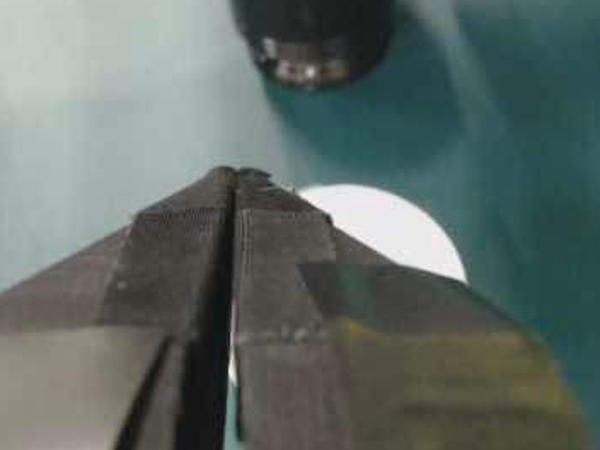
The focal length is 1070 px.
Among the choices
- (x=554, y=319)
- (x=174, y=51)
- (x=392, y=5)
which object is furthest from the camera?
(x=174, y=51)

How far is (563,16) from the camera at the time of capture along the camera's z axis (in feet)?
1.512

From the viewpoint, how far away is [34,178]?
0.455m

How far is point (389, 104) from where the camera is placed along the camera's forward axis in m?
0.448

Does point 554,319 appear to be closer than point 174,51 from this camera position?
Yes

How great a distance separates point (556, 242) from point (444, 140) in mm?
65

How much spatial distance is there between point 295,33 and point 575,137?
0.119 metres

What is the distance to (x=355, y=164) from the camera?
434 mm

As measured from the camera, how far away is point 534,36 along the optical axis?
0.457 m

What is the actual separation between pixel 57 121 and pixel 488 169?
0.621ft

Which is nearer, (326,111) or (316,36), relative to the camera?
(316,36)

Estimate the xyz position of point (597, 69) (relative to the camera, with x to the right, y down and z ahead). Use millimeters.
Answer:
(123, -65, 442)

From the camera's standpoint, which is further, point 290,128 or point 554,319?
point 290,128

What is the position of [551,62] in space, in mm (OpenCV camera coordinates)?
(106, -69, 448)

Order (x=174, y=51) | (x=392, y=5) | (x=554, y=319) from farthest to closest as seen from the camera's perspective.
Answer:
(x=174, y=51)
(x=392, y=5)
(x=554, y=319)

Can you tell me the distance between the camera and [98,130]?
465 millimetres

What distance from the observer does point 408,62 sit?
1.507 ft

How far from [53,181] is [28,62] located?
74mm

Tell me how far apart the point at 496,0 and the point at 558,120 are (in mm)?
72

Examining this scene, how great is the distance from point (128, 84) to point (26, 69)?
0.053 meters

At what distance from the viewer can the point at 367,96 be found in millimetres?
453

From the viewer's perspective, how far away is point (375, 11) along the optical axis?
0.413 metres

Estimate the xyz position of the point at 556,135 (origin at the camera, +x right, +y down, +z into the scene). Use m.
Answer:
(0.102, -0.036, 0.427)
